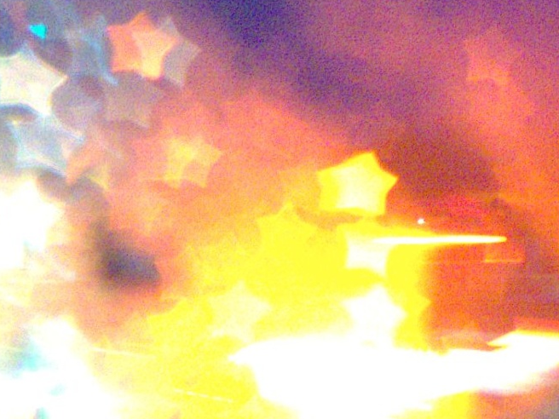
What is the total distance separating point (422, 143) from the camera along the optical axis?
217ft

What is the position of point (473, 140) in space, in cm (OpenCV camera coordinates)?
(1422, -498, 6076)

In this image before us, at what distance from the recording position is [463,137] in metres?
63.0

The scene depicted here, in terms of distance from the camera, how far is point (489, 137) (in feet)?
205

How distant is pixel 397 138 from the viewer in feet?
217

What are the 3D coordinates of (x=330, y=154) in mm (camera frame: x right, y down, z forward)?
(4313, -4370, 69531)

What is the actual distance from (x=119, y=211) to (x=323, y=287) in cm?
166

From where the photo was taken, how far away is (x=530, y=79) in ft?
37.9

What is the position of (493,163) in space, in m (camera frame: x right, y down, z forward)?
(15.55, -3.29, 60.13)

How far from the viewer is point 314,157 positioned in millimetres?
69266

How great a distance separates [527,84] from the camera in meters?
11.7

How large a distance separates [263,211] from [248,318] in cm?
129

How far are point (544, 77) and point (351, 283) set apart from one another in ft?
31.9

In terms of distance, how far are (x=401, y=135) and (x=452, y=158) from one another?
6.80m

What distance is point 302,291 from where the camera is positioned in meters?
3.10

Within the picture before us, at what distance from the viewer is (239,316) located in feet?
15.5
